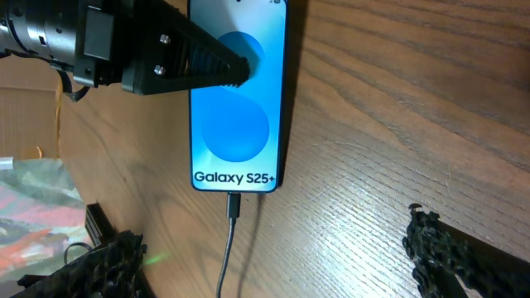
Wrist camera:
In the pointing direction, the distance still to close between the jaws and the phone is 0.139 metres.
Depth aside, aligning with the phone needs a move of 0.023 metres to the left and 0.006 metres up.
